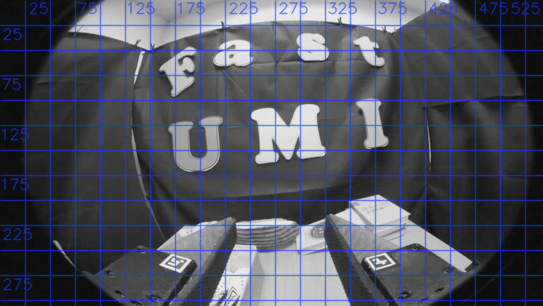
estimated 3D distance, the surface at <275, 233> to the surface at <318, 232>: 18.1 centimetres
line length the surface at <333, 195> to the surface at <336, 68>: 81.4 centimetres
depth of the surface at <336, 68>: 82.3 centimetres
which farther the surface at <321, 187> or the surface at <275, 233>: the surface at <321, 187>
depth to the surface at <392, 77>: 75.6 centimetres
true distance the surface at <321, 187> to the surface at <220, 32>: 129.1 centimetres
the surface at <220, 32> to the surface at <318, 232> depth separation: 24.5 centimetres
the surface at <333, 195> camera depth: 84.1 centimetres
